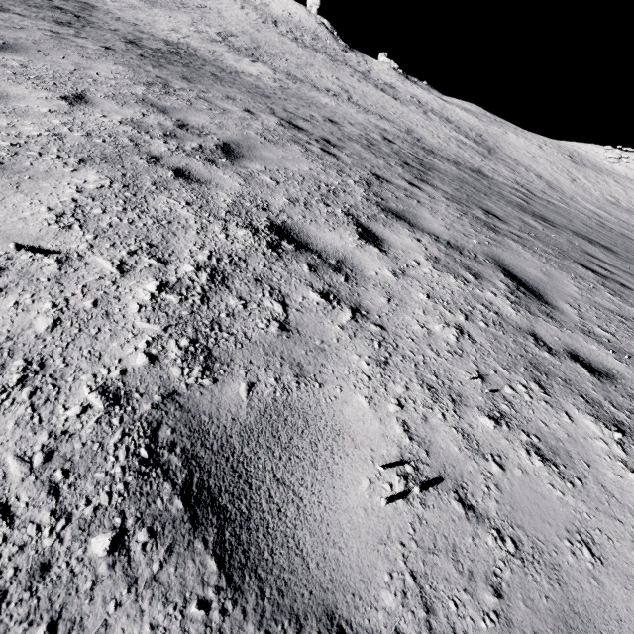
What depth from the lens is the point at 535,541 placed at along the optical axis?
135cm

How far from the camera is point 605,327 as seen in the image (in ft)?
11.5

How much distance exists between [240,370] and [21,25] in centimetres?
1000

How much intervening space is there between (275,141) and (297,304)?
471 cm

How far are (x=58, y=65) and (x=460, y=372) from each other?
24.0ft

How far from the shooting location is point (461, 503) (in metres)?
1.38

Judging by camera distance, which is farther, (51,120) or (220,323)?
(51,120)

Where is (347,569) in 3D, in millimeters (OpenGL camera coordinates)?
(103, -858, -1079)

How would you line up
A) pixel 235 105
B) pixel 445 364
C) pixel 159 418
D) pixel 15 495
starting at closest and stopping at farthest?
pixel 15 495 < pixel 159 418 < pixel 445 364 < pixel 235 105

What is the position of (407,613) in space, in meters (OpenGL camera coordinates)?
(0.30, -0.97, -1.03)

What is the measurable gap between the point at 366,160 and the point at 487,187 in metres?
8.13

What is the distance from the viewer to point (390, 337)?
2.17 m

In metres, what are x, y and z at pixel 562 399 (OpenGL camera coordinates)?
(1.70, -0.57, -2.19)

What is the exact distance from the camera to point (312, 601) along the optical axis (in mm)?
988

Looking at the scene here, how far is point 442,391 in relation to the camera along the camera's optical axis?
1.90 meters

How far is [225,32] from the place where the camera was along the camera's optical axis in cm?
2630

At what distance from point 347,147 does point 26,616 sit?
9.00 m

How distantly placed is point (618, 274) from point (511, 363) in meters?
6.11

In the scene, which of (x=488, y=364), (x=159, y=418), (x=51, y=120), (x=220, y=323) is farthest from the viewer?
(x=51, y=120)

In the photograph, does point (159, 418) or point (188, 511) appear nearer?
point (188, 511)

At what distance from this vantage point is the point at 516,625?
3.59 ft

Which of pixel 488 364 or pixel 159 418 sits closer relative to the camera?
pixel 159 418

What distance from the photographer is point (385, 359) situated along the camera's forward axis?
6.50ft
